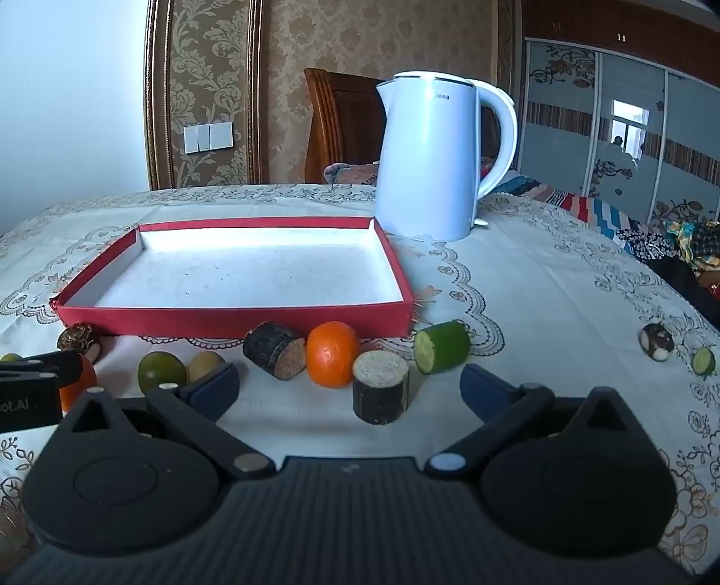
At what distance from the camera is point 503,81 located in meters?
2.310

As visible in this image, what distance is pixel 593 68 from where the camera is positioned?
85.26 inches

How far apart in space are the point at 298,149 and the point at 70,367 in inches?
52.12

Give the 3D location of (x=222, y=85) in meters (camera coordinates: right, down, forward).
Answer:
(-0.428, -0.674, 0.939)

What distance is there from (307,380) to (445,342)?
0.098m

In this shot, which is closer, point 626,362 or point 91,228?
point 626,362

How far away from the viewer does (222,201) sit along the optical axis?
600mm

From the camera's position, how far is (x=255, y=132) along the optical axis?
1.103 meters

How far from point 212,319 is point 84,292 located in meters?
0.176

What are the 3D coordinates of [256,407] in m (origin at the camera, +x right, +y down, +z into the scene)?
(-0.058, 0.079, 0.198)

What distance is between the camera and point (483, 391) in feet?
0.336

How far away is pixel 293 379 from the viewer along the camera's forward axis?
223mm

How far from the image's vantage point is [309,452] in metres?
0.171

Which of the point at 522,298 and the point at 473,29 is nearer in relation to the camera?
the point at 522,298

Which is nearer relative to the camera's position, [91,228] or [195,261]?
[195,261]

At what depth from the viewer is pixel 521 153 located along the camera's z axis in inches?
124.47

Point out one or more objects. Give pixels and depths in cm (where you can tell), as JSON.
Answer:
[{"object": "empty red tray", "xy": [234, 315], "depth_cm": 23.8}, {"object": "white kettle", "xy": [432, 161], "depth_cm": 42.1}, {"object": "cucumber slice", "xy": [704, 361]}]

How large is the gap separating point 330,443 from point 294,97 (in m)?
1.347
